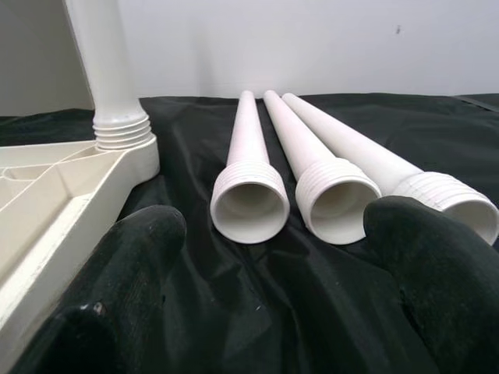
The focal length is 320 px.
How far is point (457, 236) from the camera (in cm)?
6.9
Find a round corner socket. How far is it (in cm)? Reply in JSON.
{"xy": [340, 181], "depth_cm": 19.4}
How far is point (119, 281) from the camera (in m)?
0.06
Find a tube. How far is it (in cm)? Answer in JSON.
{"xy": [337, 220], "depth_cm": 22.8}
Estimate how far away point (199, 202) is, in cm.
27.4
